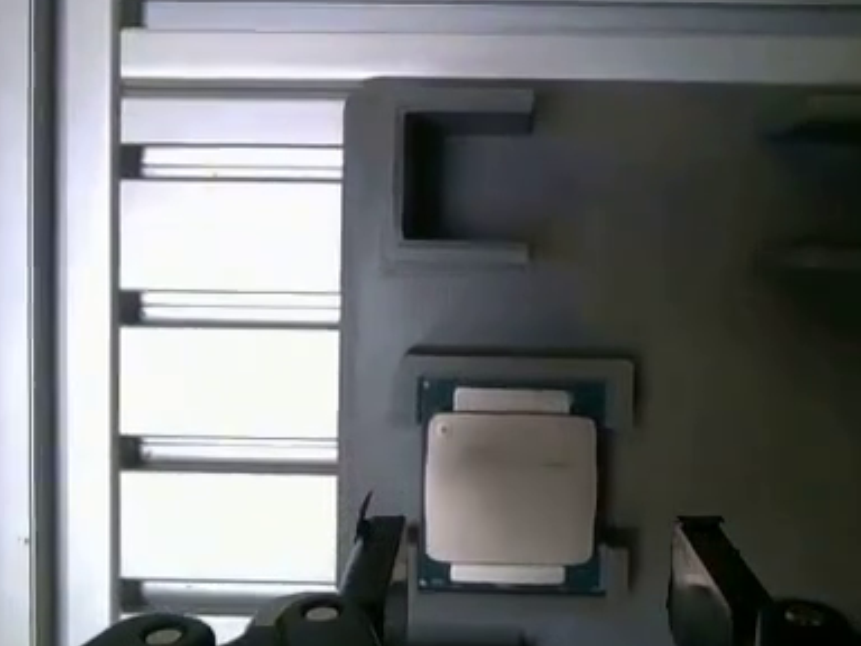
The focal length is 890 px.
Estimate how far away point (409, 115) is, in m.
0.196
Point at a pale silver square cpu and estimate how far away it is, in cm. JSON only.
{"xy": [512, 490], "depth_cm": 21.8}
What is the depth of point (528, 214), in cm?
23.1
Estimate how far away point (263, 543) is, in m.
0.241
